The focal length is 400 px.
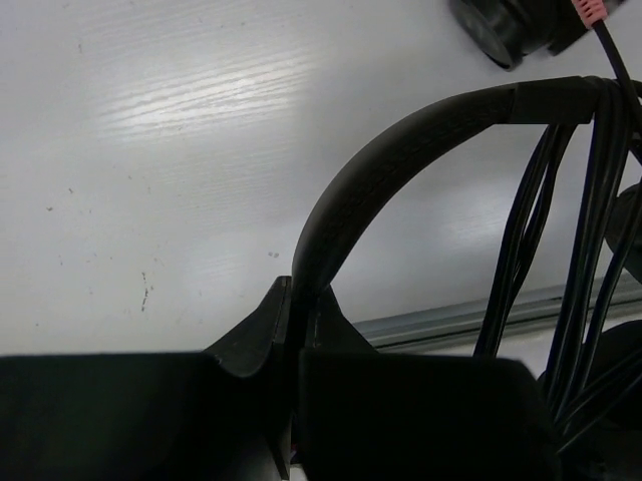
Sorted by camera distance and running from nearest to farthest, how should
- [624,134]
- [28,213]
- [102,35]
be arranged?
[624,134]
[102,35]
[28,213]

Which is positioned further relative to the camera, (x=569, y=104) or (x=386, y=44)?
(x=386, y=44)

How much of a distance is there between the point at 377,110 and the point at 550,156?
199 mm

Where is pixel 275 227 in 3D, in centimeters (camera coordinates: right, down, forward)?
(-3.9, -1.4, 33.4)

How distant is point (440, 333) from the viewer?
0.38 meters

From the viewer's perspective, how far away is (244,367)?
0.07 metres

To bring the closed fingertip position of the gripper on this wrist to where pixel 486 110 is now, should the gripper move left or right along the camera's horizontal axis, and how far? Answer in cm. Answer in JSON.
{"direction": "right", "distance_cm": 4.8}

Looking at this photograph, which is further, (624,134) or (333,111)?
(333,111)

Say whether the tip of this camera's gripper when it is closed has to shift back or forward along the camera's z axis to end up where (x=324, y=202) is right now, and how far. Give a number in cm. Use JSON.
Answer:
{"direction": "back", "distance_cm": 4.2}

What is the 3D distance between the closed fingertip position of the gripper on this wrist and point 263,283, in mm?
209

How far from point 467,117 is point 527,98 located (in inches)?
0.67

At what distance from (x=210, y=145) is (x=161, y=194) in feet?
0.19

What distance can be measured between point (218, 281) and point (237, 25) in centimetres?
20.5

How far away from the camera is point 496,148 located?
12.32 inches

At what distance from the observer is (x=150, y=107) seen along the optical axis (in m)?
0.30

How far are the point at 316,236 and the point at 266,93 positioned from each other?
0.22 meters

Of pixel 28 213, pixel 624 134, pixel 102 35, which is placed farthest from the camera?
pixel 28 213

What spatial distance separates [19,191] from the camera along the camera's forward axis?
0.32 metres

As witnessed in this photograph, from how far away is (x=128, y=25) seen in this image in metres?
0.28

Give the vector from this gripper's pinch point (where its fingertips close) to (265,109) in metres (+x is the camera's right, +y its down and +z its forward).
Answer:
(-0.036, -0.119, 0.149)

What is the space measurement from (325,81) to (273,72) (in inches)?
1.53

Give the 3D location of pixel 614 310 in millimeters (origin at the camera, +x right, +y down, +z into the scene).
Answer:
(279, 63, 371)

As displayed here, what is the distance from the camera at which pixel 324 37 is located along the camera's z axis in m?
0.28

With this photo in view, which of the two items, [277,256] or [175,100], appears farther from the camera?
[277,256]

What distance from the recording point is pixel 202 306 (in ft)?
1.18

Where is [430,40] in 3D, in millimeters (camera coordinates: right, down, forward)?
(79, -148, 283)

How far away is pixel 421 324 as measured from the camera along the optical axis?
0.37 meters
